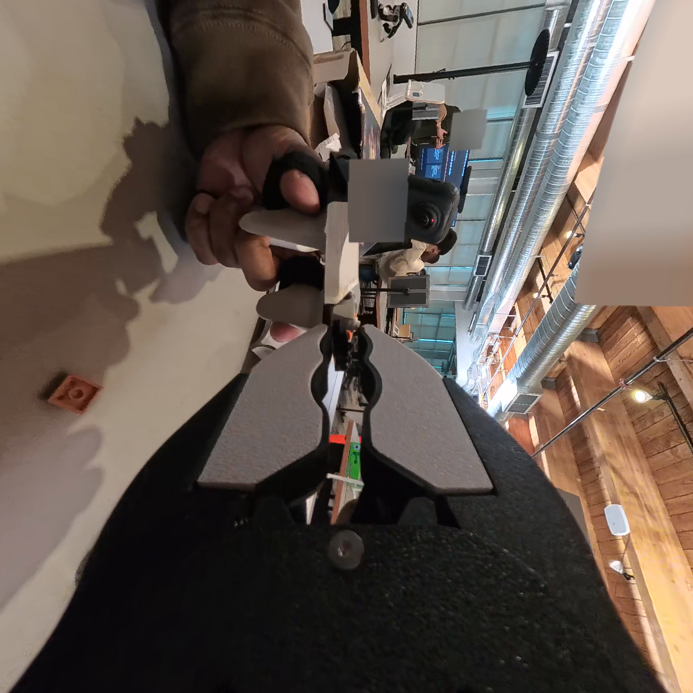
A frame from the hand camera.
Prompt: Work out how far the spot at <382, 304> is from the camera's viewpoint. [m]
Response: approximately 2.605m

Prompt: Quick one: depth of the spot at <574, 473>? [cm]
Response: approximately 406.9cm

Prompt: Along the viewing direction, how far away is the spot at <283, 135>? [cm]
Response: approximately 19.1cm

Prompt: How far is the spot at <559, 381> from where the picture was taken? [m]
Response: approximately 4.656m

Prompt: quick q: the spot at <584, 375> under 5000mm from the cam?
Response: yes

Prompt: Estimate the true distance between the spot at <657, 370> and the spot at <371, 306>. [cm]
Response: approximately 333.3cm

